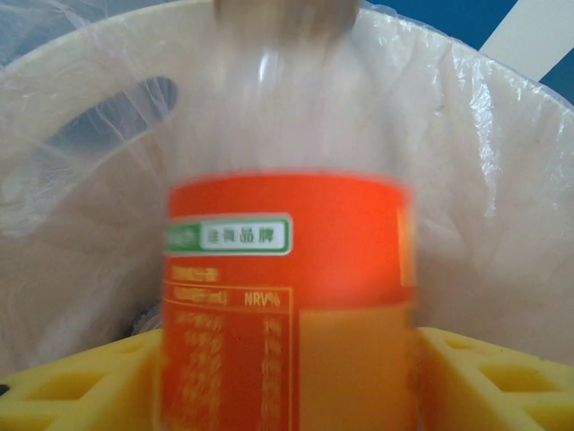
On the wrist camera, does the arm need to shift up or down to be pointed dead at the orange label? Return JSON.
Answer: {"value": "up"}
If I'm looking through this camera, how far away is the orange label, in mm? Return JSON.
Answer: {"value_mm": 67}
